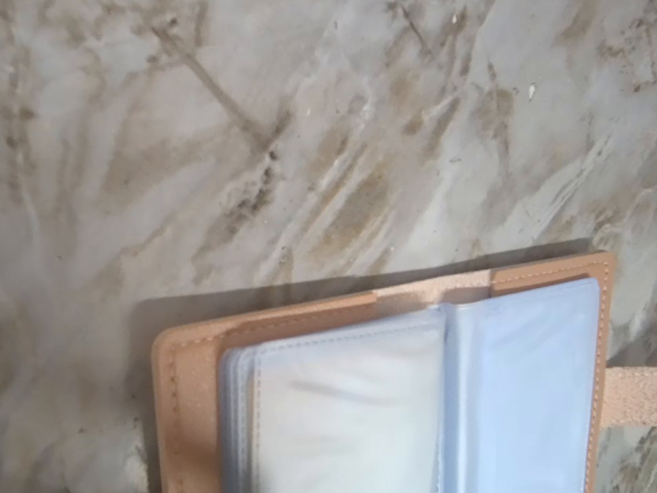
**Question:** Which one is deeper in the image, the surface at 469,242 or the surface at 640,421?
**Answer:** The surface at 640,421

**Question:** what depth is the surface at 567,50 at
**Answer:** 17.0 cm

**Question:** How far is the surface at 351,259 from me, looking through this camera?
**Answer:** 12.2 cm

**Question:** Any idea how far the surface at 567,50 is from the surface at 190,255?
**Answer:** 13.4 cm

**Question:** Say the depth of the surface at 594,179.
**Answer:** 18.5 cm

**Question:** Between the surface at 469,242 and the surface at 72,50, how far is it?
**Answer:** 11.4 cm

